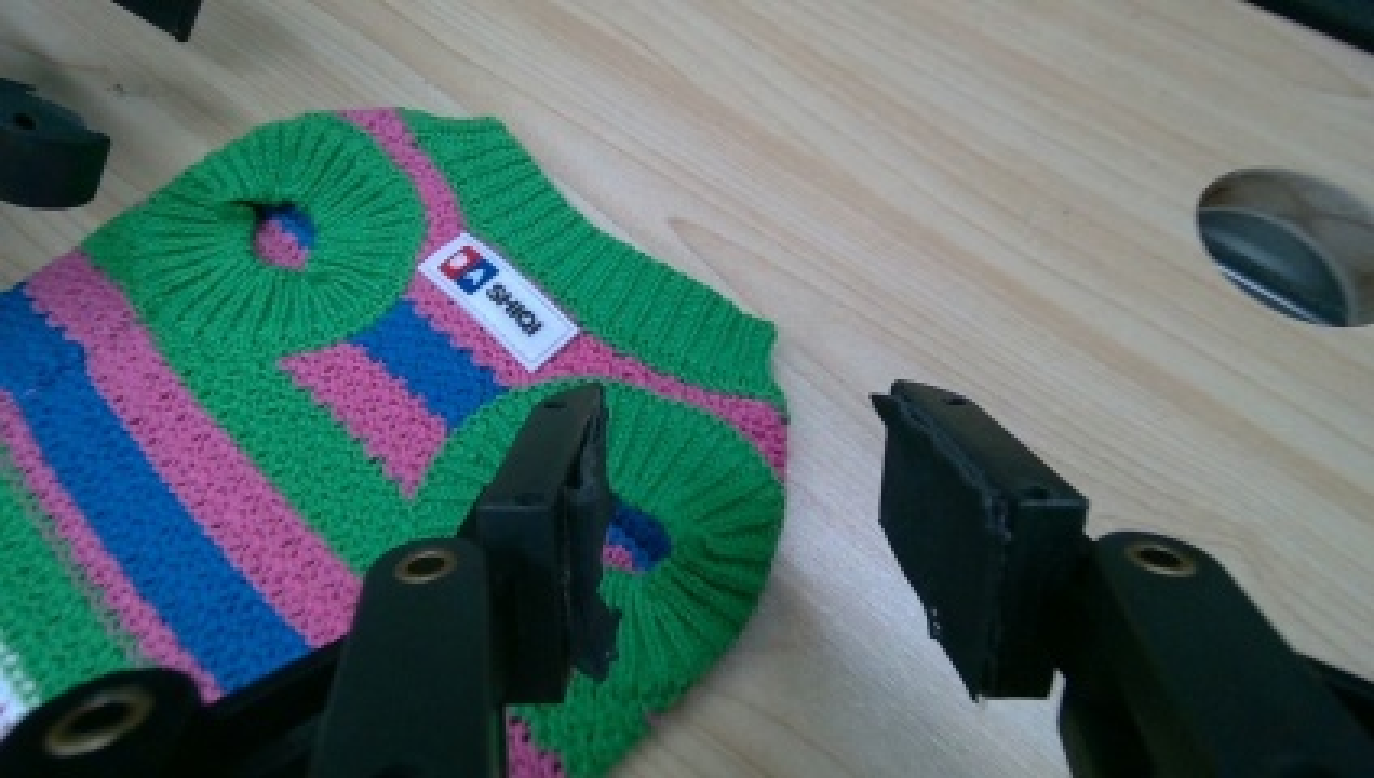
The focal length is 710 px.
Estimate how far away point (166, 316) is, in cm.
15.1
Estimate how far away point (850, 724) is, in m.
0.126
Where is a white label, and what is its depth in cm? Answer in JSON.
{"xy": [477, 280], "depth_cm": 15.5}
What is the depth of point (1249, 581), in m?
0.139
